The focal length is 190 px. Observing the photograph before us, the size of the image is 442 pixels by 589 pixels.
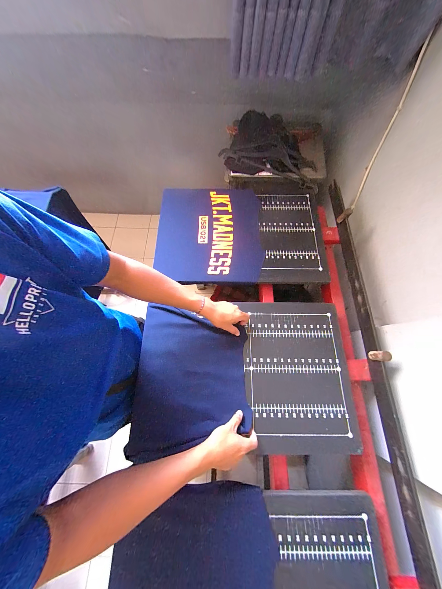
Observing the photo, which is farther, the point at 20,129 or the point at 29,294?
the point at 20,129

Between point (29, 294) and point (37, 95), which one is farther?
point (37, 95)

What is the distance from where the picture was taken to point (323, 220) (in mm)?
887

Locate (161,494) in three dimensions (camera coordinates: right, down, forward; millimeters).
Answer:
(-105, 355, 331)

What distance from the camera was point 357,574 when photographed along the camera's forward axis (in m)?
0.42

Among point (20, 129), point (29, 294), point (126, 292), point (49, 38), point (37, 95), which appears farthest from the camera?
point (20, 129)

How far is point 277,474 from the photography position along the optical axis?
51.0cm

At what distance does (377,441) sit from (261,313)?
530mm

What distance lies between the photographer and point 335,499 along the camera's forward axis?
45.0 centimetres

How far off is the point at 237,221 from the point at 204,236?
142 millimetres

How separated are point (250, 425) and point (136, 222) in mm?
1945

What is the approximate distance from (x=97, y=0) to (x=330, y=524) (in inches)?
63.39

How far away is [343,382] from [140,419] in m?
0.57

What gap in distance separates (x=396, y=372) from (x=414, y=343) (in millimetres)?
94

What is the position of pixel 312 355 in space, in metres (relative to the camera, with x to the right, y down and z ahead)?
(0.269, 0.178, 0.548)

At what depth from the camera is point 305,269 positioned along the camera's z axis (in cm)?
64.5

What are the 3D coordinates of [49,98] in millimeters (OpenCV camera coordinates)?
(-979, -1117, 1063)

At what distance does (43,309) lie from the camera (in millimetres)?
233

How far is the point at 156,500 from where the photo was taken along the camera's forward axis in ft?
1.07

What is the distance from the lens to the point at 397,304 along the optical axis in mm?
630

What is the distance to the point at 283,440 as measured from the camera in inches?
18.91

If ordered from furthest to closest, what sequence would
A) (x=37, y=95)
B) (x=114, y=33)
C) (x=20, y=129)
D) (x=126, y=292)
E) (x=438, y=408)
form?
1. (x=20, y=129)
2. (x=37, y=95)
3. (x=114, y=33)
4. (x=438, y=408)
5. (x=126, y=292)

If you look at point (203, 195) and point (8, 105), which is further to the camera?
point (8, 105)
